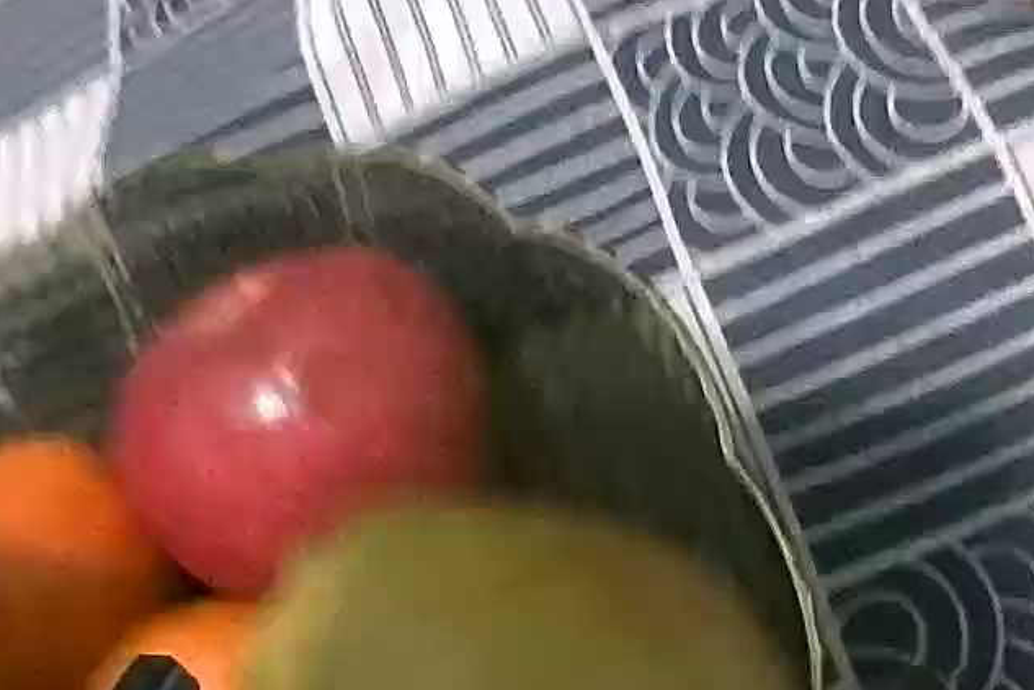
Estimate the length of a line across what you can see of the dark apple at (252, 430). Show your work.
True span ≈ 6.9 cm
Endpoints: (128, 493), (464, 324)
Span in pixels = sqrt((464 - 128)^2 + (493 - 324)^2) = 376 px
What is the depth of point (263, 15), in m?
0.272
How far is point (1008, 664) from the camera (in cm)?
16.4
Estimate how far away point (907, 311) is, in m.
0.196
